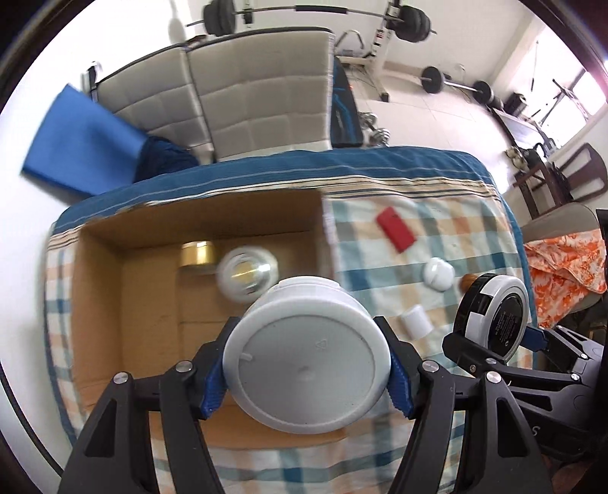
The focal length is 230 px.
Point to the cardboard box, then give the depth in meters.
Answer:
[152,304], 0.289 meters

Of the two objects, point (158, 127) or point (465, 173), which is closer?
point (465, 173)

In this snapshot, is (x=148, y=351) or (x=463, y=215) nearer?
(x=148, y=351)

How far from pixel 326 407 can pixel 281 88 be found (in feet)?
2.337

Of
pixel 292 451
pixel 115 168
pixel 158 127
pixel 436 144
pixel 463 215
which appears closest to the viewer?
pixel 292 451

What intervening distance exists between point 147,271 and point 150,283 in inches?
0.77

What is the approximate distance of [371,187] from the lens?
0.347 m

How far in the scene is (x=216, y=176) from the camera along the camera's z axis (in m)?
0.346

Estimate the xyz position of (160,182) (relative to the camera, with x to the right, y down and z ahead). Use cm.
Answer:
(-25.7, -13.5, 34.4)

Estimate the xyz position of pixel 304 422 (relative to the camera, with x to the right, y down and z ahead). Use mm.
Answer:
(0, 73, 84)

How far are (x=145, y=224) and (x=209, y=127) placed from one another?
0.504 meters

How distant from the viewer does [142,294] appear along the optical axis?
11.49 inches

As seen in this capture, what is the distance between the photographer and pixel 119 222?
228mm

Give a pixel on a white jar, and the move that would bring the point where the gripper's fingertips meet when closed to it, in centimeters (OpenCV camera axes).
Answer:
(306,357), offset (0.1, 0.4, -4.6)

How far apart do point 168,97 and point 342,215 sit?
2.300 feet

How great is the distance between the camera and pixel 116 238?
26.3 centimetres

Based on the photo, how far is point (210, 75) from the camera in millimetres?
436

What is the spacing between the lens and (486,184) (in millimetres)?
351

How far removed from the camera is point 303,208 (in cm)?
26.8
